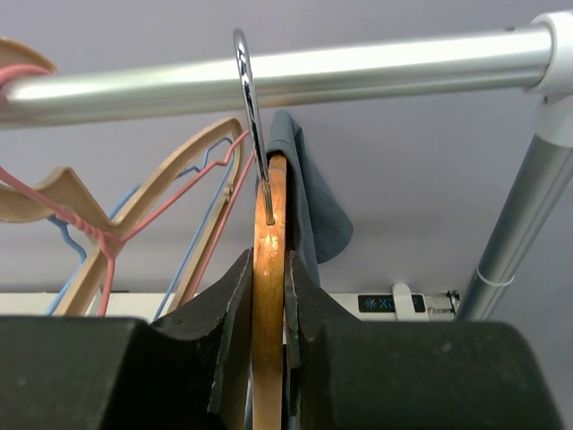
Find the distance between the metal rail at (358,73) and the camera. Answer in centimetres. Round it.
~12 cm

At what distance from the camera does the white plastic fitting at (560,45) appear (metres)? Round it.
~0.11 m

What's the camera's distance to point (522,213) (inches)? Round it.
~7 in

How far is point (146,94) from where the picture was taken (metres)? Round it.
~0.13 m

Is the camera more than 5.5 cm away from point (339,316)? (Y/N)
Y

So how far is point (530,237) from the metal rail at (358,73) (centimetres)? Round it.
~14 cm

